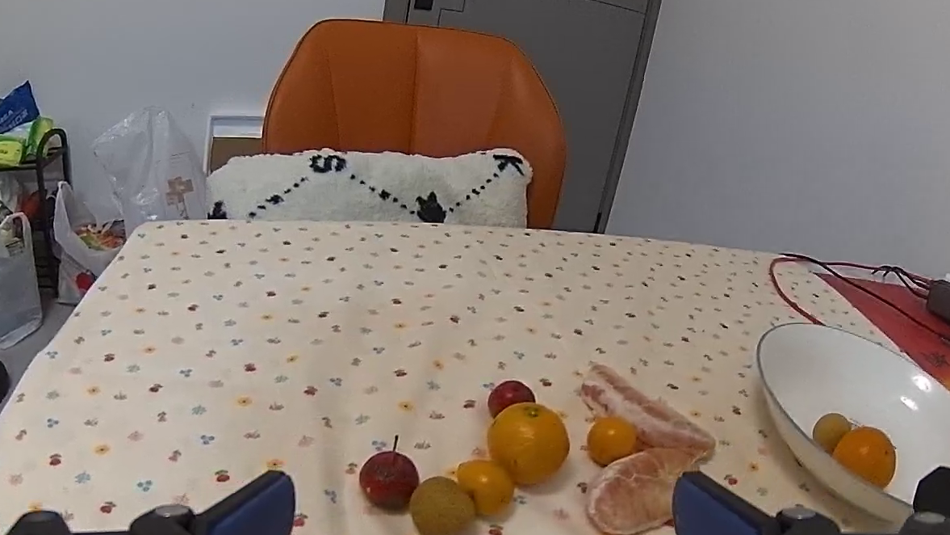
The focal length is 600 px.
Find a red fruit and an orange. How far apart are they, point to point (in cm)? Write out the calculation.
Red fruit: at (387, 478), depth ≈ 25.4 cm
Orange: at (526, 435), depth ≈ 27.7 cm
Offset in the image plane ≈ 6.4 cm
Depth offset = 27.7 − 25.4 = 2.3 cm
Distance = √(offset in the image plane² + depth offset²) = √(6.4² + 2.3²) = 6.8 cm
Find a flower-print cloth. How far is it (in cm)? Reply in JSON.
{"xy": [231, 351], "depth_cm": 33.7}
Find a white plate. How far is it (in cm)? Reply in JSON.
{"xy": [813, 368], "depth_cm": 40.6}
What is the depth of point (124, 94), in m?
1.521
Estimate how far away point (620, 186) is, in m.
2.084
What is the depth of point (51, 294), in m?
1.564
